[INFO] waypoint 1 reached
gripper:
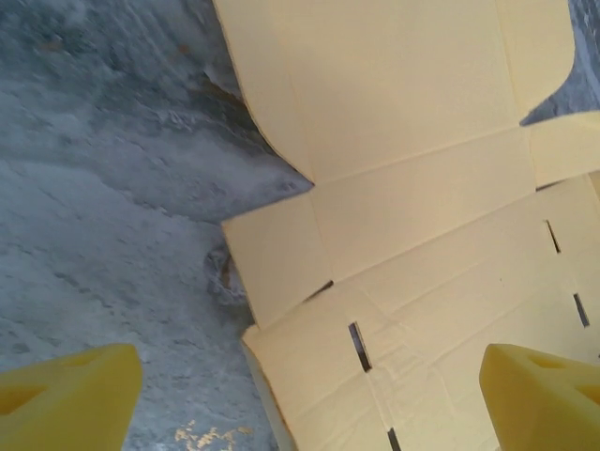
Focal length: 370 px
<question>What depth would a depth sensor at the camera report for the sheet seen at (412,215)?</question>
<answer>17.1 centimeters.</answer>
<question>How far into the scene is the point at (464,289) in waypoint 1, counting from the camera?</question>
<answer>18.5 centimeters.</answer>
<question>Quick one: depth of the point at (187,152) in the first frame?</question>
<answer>12.4 centimeters.</answer>
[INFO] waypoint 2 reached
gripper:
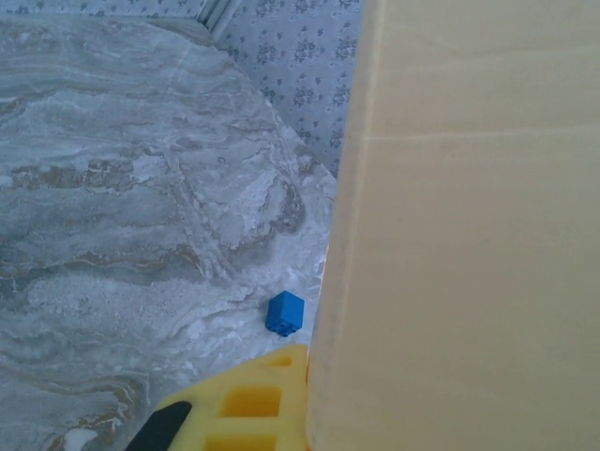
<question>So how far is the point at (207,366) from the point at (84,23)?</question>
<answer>48.9 centimeters.</answer>
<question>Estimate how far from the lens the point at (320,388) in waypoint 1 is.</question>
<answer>13.8 centimeters.</answer>
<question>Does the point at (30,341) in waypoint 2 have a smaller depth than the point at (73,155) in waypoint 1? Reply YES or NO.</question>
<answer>NO.</answer>
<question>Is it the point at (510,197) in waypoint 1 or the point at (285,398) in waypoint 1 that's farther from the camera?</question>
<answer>The point at (510,197) in waypoint 1.</answer>
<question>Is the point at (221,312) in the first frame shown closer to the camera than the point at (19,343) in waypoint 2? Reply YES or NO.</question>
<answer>YES.</answer>
